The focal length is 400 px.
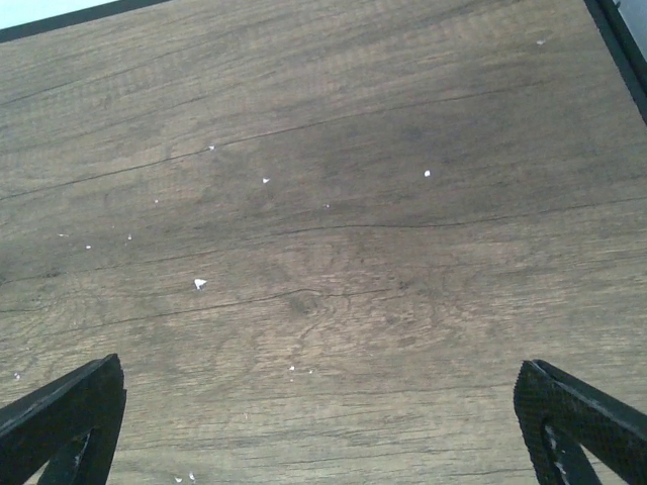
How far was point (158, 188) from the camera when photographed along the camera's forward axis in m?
0.300

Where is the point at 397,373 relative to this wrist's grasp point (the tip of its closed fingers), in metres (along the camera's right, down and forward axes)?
(0.044, 0.044, 0.141)

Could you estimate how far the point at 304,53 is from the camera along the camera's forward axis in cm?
32.0

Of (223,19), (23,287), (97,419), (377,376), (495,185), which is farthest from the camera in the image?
(223,19)

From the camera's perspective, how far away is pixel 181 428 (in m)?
0.244

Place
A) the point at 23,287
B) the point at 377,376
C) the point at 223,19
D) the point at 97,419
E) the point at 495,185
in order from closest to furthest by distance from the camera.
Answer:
the point at 97,419 < the point at 377,376 < the point at 495,185 < the point at 23,287 < the point at 223,19

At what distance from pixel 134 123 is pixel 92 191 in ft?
0.214

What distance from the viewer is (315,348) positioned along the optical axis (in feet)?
0.812

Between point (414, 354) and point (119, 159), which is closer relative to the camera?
point (414, 354)

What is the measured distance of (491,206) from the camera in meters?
0.260

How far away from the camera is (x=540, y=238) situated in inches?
9.80

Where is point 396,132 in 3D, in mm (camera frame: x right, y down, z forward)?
(55, -80, 286)

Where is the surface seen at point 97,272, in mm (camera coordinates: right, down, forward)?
(-163, 22, 285)

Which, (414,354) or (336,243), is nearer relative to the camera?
(414,354)

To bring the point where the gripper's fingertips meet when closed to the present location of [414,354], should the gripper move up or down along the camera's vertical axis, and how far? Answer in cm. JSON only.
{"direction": "down", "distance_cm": 3.3}

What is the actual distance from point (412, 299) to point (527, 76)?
18.7 centimetres

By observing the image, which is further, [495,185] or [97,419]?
[495,185]

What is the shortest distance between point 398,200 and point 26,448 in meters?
0.238

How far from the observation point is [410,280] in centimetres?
25.2

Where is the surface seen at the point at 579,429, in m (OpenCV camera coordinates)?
(0.044, 0.032, 0.067)

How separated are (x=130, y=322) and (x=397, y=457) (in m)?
0.193

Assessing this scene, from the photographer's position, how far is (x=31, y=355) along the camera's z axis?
0.894ft

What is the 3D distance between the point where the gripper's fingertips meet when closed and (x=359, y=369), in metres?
0.153

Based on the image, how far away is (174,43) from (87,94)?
0.087 metres

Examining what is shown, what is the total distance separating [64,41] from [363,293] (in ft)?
1.189

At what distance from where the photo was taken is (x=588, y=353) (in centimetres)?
22.5

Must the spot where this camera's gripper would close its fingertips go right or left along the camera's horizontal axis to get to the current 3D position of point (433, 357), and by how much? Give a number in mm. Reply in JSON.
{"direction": "right", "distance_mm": 65}
